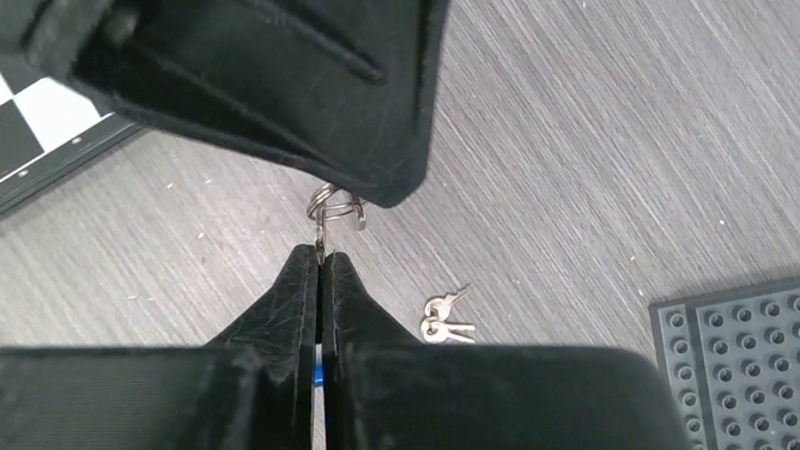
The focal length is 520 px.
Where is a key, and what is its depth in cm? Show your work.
Pixel: (436, 330)
Edges: (420, 330), (474, 330)
Apparent span = 474 − 420 = 54 px
Physical span ≈ 3.3 cm
Distance from the camera = focal length × physical span ÷ apparent span = 520 × 3.3 ÷ 54 = 31.8 cm
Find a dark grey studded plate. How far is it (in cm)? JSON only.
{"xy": [746, 340], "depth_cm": 29.4}
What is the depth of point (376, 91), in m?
0.095
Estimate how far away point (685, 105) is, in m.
0.307
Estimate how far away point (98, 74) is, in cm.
6.9
